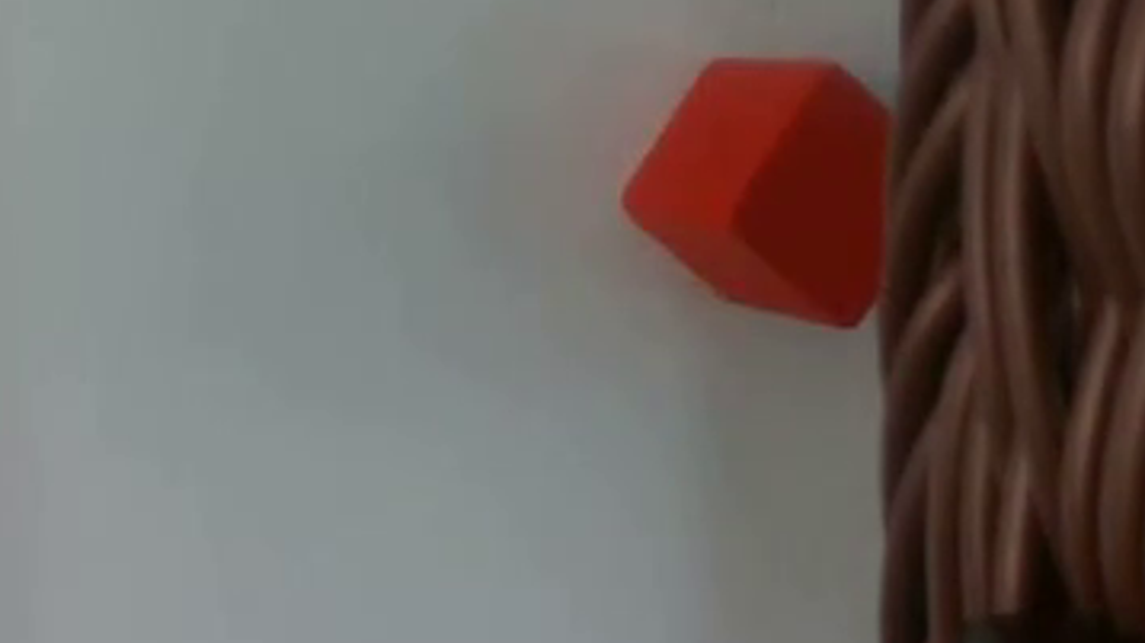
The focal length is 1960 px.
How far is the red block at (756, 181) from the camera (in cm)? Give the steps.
Physical size ≈ 3.9 cm
Edges: (751, 305), (761, 62)
Apparent size = √((761 − 751)² + (305 − 62)²) = 243 px
Distance from the camera = focal length × physical size ÷ apparent size = 1960 × 3.9 ÷ 243 = 31.5 cm
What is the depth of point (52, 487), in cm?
27.9
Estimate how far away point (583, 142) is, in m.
0.313
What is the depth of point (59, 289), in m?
0.278
